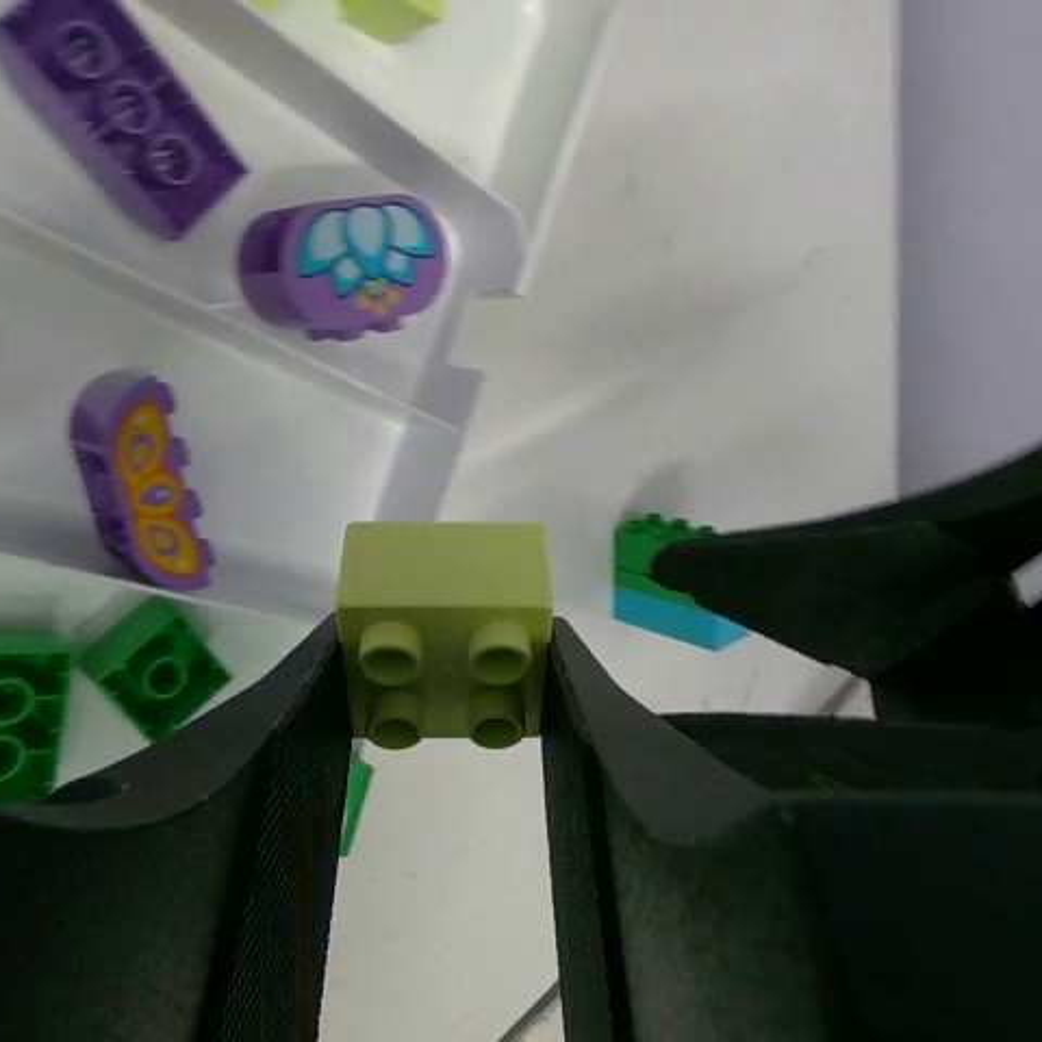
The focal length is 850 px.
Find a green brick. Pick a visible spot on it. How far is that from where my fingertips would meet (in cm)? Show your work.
Where the fingertips would meet: pixel (449, 627), depth ≈ 14.9 cm
Green brick: pixel (155, 667), depth ≈ 25.7 cm
Ahead = object depth - fingertip depth = 25.7 - 14.9 = 10.8 cm
Right of the fingertips ≈ -9.4 cm
Down from the fingertips ≈ 2.5 cm
Total distance = √(ahead² + right² + down²) = √(10.8² + (-9.4)² + 2.5²) = 14.5 cm
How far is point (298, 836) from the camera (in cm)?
9.6
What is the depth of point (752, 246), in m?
0.474
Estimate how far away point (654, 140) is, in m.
0.403
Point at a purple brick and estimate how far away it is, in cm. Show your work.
Pixel: (79, 59)
Edge pixels: (65, 147), (167, 66)
Size in the image = √((167 - 65)² + (147 - 66)²) = 130 px
Real size ≈ 3.5 cm
Distance from the camera = focal length · real size / size in the image = 850 · 3.5 / 130 = 22.9 cm
